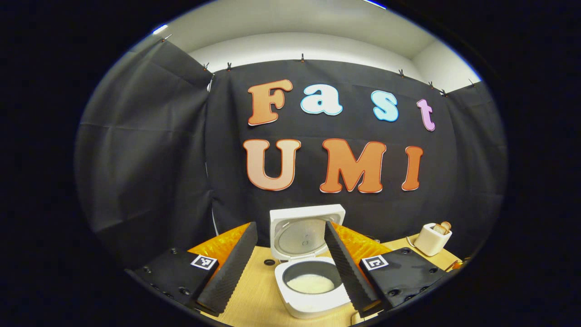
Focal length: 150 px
Q1. Which is closer: the spot at (283, 229), the spot at (182, 124)?
A1. The spot at (283, 229)

Q2. Is it the case that the spot at (371, 201) is closer to the camera than the spot at (235, 113)? (Y/N)
A2. Y

Q3. In terms of distance to the camera, which is greater: the spot at (388, 127) or the spot at (228, 91)?
A3. The spot at (228, 91)

Q4. Camera-to-spot at (239, 74) range?
A4. 0.818 m

Q5. The spot at (235, 113) and the spot at (228, 91): distance?
A5. 0.234 m

Q6. What's the length of the vector from the spot at (239, 74) to the spot at (283, 229)?
A6. 1.112 m

